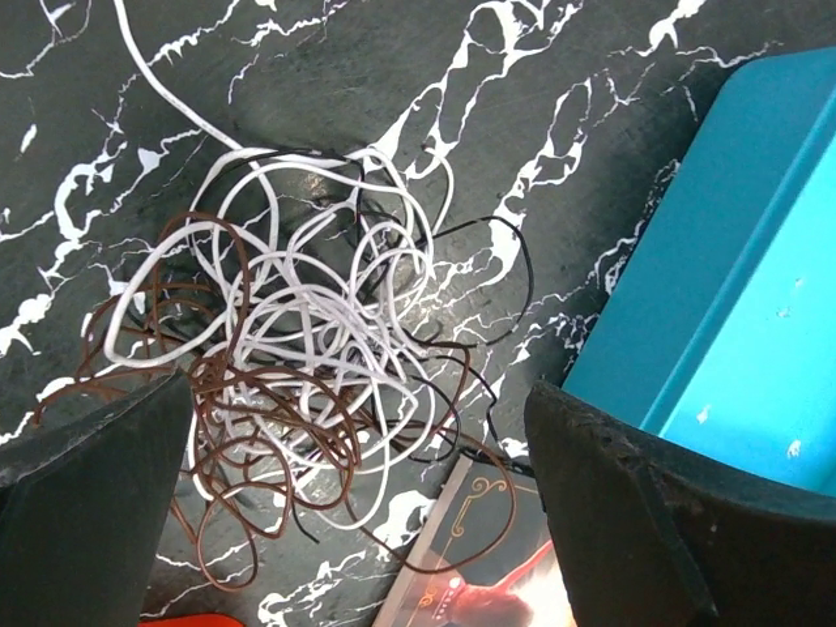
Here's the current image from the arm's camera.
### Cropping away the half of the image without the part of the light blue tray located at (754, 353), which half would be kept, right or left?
right

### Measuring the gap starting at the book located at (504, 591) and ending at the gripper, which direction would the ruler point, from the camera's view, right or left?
left

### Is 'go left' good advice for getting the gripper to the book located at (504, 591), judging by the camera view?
no

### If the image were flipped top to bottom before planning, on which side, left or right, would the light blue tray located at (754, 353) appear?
right

